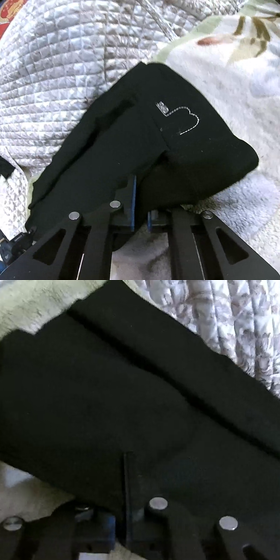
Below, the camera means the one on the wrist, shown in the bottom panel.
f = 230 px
The surface at x=77, y=396 sits 13.0 centimetres from the camera.
Along the camera's viewing axis, the surface at x=218, y=503 is 16.0 centimetres out.
Of the surface at x=222, y=440 and the surface at x=182, y=337, the camera is farther from the surface at x=182, y=337.
The surface at x=139, y=287 and the surface at x=3, y=418 differ in depth, and the closer of them is the surface at x=3, y=418.
The distance from the camera to the surface at x=214, y=421 comes out to 20.8 centimetres.
